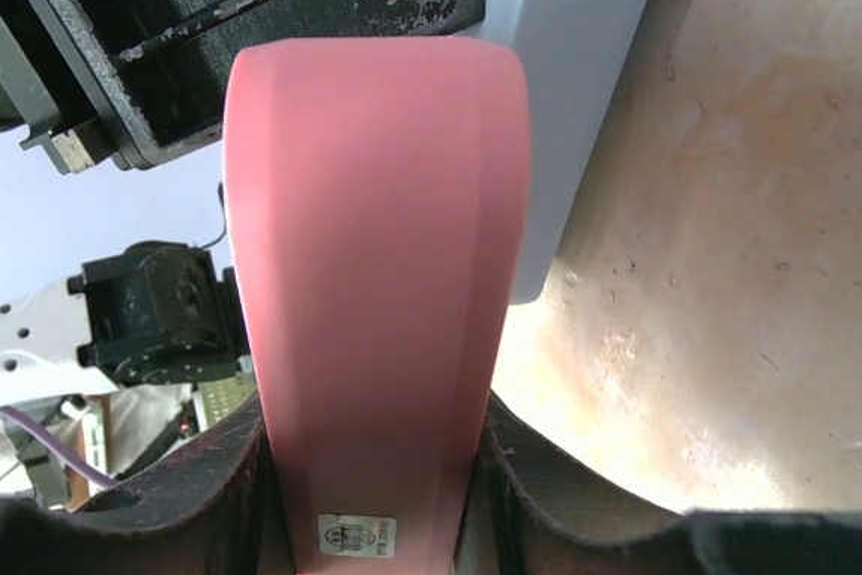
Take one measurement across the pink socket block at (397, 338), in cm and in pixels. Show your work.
True size: about 3.0 cm
Endpoints: (250, 338), (499, 338)
Apparent size = 499 - 250 = 249 px
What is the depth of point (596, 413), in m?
0.186
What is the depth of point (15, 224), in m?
0.662
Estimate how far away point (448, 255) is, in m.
0.072
